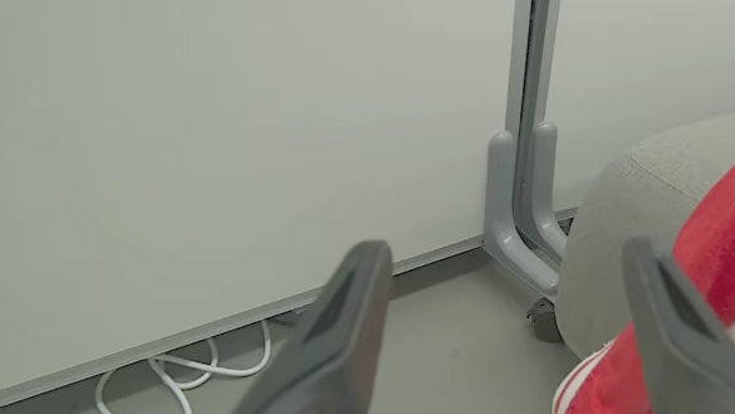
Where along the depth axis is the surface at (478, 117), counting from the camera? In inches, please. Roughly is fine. Its depth is about 32 in.
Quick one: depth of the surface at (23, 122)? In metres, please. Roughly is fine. The depth is 0.61 m.
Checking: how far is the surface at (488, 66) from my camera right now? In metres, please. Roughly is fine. That's 0.77 m.
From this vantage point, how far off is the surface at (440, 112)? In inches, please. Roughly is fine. Depth: 30 in.
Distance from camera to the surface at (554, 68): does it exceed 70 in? No
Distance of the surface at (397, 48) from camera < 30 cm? No
